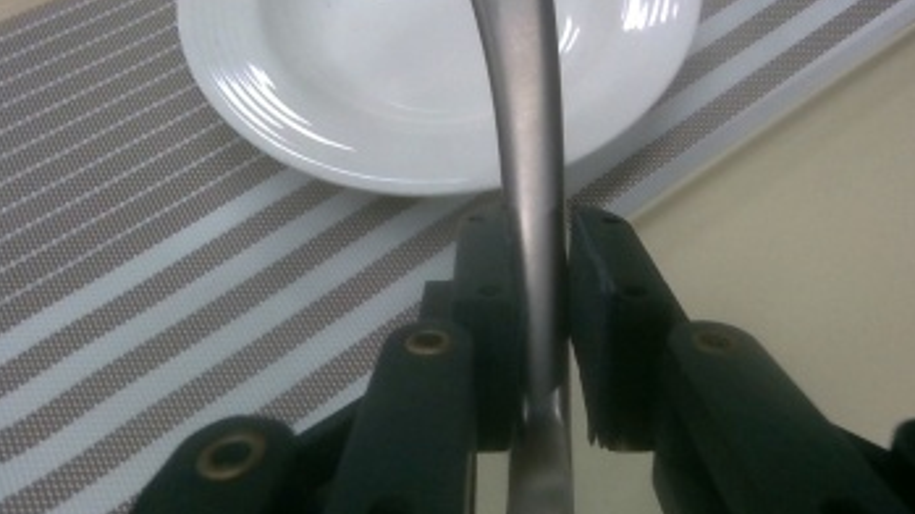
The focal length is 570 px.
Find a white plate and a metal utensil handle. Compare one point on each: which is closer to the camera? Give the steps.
White plate: at (323, 61), depth ≈ 24.3 cm
Metal utensil handle: at (525, 100), depth ≈ 9.8 cm
Comparison: 9.8 < 24.3
Closer: metal utensil handle
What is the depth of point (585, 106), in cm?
21.0
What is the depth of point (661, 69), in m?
0.209
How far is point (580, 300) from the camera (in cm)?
9.0
